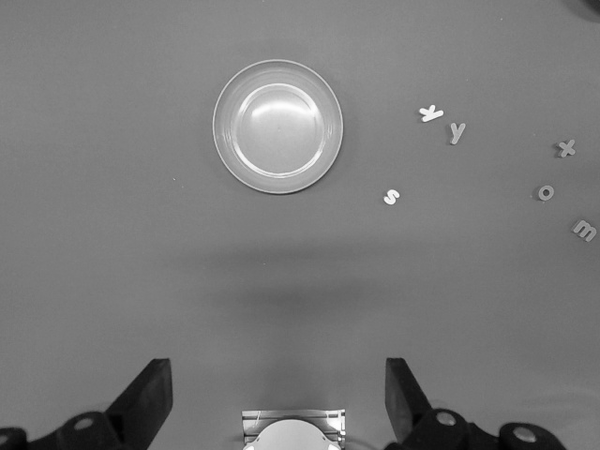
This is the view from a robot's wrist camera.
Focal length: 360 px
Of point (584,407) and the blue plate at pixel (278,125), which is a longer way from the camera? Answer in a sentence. My answer is point (584,407).
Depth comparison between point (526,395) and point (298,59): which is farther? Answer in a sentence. Point (526,395) is the farther one.
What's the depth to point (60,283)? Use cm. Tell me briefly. 62.6 centimetres from the camera.
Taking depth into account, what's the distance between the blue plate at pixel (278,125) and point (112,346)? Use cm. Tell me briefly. Close to 49.1 centimetres.
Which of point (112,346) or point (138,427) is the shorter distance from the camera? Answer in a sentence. Point (138,427) is nearer the lens.
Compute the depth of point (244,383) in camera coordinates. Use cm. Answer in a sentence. The camera is 66.8 centimetres from point (244,383).
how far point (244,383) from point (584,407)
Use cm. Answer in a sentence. It's about 63.7 centimetres.
